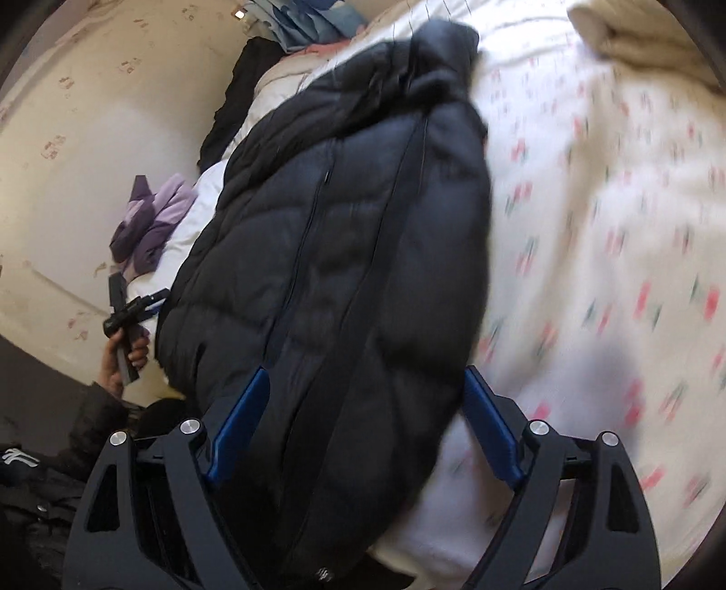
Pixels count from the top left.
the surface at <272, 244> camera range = 22.9 centimeters.
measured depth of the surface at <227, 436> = 7.2 centimeters.
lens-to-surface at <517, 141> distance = 15.1 centimeters.
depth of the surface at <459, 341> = 12.1 centimeters.
